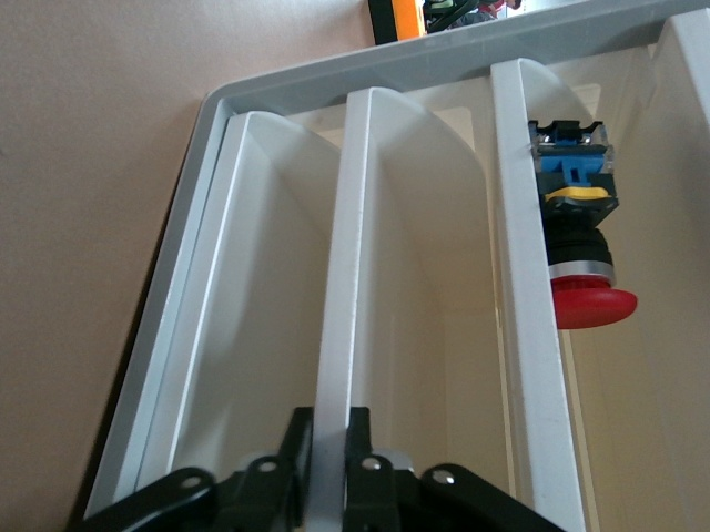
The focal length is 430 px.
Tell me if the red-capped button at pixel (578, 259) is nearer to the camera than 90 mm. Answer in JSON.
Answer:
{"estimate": false}
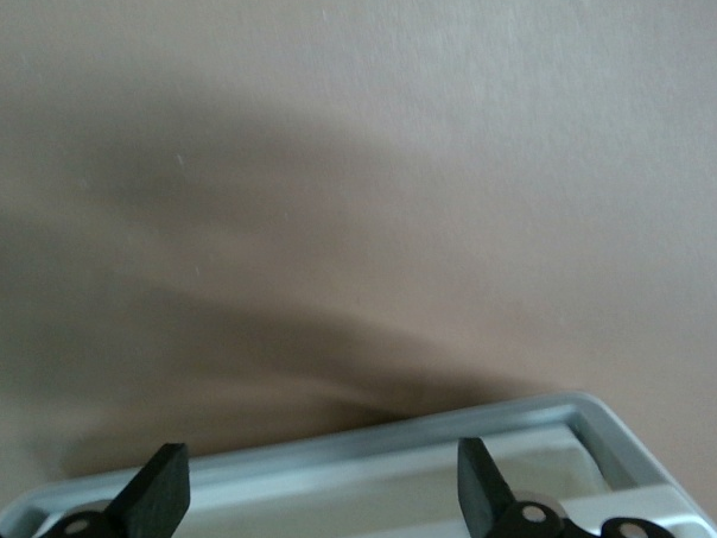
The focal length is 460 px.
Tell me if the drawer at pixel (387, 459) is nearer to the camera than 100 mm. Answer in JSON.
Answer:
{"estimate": false}
